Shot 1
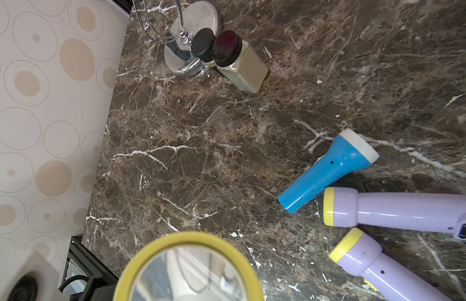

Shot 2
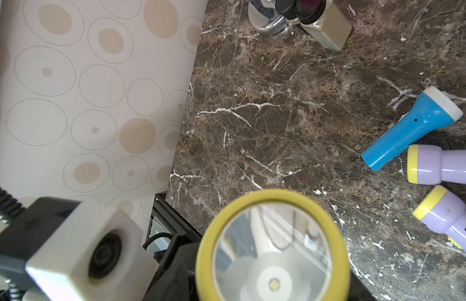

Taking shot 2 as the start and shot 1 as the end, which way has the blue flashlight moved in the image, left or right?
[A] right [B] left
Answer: [B] left
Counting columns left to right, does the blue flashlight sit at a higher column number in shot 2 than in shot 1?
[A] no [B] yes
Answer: [B] yes
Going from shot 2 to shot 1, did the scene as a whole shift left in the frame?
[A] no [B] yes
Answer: [B] yes
